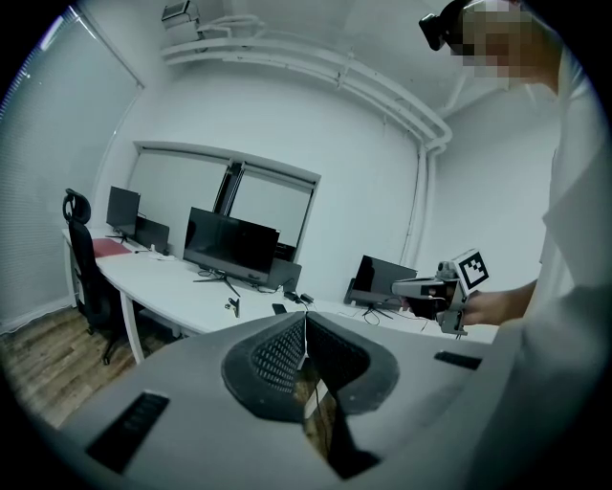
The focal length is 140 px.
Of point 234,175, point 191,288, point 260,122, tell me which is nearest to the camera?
point 191,288

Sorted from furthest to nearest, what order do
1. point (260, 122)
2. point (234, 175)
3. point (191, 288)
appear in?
point (234, 175) > point (260, 122) > point (191, 288)

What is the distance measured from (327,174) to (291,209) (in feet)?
1.495

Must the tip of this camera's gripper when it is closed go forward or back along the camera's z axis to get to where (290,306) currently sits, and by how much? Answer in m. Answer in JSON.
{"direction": "forward", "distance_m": 0.772}

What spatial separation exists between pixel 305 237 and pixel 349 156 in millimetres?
875

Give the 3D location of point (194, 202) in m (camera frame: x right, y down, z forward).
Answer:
(-1.035, -0.384, 1.138)

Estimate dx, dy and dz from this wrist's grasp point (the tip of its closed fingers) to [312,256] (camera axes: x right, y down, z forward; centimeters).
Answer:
(5.2, 6.0, 107.6)

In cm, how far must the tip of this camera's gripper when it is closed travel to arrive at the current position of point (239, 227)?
84.6

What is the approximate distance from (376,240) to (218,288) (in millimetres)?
1365

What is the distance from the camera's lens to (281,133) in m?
1.088

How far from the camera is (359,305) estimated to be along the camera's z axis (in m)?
1.179

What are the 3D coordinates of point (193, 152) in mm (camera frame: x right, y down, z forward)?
(-1120, -914, 1098)

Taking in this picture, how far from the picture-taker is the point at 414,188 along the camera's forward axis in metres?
1.373

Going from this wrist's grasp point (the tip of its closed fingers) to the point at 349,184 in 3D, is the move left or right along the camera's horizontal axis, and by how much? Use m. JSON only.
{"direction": "right", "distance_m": 0.393}

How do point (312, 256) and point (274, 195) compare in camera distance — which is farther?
point (274, 195)

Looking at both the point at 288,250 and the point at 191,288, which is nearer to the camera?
the point at 191,288

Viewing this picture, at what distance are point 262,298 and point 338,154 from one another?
4.430 ft

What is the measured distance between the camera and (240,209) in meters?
1.261

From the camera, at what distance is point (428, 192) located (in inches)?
52.97

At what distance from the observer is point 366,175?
124.6 centimetres

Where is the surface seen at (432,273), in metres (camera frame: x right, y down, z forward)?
(1.517, 0.357, 1.370)

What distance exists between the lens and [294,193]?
133.6 cm

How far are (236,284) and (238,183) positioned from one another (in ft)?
3.025

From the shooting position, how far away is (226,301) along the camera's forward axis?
719 millimetres

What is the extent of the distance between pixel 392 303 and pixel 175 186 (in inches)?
93.51

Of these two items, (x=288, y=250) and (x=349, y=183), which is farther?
(x=288, y=250)

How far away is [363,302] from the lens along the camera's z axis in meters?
1.137
